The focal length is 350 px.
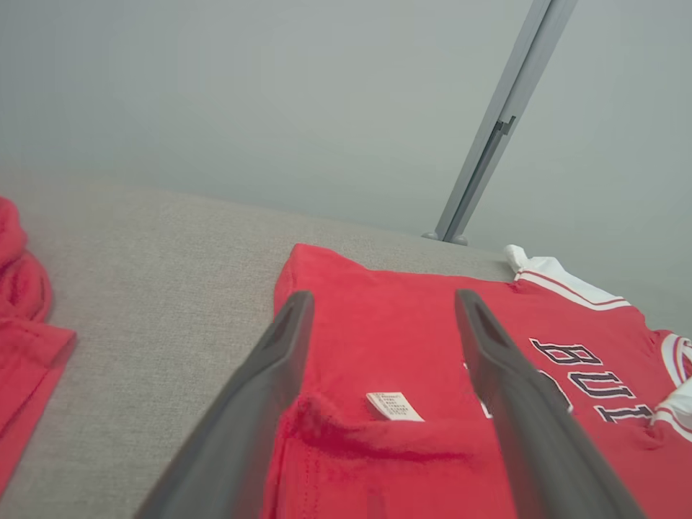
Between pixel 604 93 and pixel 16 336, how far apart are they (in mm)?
821

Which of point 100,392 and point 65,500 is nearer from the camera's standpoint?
point 65,500

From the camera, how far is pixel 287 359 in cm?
9.1

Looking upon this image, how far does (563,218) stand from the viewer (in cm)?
73.8

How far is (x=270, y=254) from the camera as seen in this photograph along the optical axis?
0.322 metres

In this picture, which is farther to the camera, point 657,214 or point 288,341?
point 657,214

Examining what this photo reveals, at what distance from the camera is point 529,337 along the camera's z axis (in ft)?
0.965

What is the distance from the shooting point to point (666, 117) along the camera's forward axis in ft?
1.993

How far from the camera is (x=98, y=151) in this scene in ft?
1.916

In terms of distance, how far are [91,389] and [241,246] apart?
0.518 feet

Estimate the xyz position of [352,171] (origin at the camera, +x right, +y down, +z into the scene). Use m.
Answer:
(0.010, -0.158, 0.641)

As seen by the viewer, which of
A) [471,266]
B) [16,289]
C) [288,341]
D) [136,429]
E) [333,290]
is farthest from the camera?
[471,266]

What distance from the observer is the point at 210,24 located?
1.628 ft

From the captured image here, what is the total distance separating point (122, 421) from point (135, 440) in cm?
1.3

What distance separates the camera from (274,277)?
0.295m

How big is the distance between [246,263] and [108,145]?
0.435 meters

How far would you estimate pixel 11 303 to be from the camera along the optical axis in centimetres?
20.1

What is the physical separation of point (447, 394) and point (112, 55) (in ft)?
1.976

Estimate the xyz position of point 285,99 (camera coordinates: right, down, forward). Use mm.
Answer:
(-95, -248, 563)

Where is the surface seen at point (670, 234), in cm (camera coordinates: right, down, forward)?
(77.4, -5.8, 76.2)

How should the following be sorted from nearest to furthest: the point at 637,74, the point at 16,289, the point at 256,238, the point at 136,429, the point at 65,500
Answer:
1. the point at 65,500
2. the point at 136,429
3. the point at 16,289
4. the point at 256,238
5. the point at 637,74

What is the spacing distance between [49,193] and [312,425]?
0.322 metres

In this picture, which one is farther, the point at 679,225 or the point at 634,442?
the point at 679,225
